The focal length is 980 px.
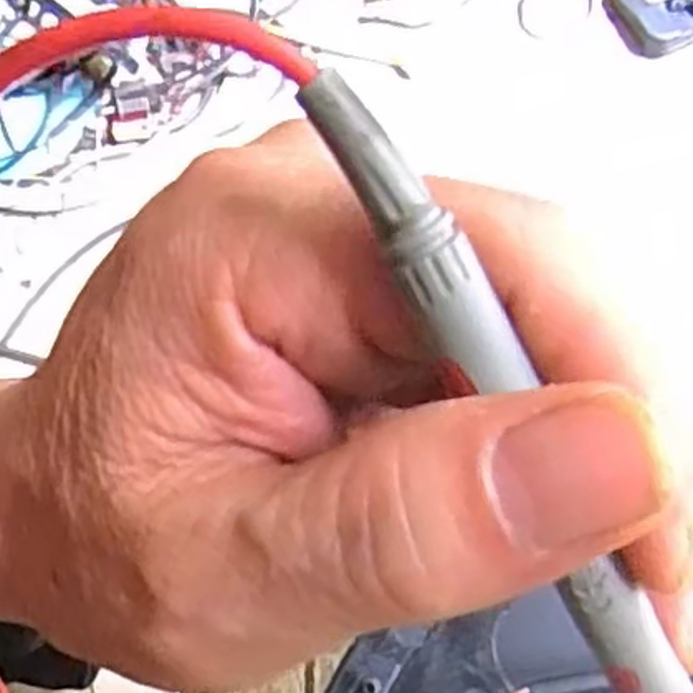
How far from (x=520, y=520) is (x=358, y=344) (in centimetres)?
3.3

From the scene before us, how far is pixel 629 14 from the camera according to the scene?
1016 mm

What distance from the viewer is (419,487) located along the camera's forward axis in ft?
0.348

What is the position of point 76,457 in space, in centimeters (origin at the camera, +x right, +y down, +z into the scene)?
(-3.7, 1.5, 13.6)

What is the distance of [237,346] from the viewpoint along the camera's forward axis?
0.127 meters

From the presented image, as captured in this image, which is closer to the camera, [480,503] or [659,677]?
[480,503]

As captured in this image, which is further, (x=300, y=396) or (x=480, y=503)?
(x=300, y=396)

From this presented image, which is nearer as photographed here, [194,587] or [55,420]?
[194,587]

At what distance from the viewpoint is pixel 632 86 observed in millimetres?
1047

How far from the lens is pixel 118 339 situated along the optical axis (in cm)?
13.3

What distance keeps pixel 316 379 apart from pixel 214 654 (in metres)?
0.037

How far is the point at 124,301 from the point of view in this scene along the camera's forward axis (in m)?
0.132

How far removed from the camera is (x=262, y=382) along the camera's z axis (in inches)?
5.07

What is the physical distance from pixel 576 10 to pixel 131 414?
1011mm

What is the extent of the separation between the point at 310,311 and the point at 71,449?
4.0cm

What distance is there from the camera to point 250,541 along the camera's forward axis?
0.383 ft

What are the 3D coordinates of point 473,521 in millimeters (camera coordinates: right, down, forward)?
(14, 19, 105)

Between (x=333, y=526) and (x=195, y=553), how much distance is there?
2.1 centimetres

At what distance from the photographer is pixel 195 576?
12.1cm

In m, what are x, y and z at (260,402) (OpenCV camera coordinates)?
(-0.011, 0.007, 0.130)

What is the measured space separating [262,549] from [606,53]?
3.323 ft
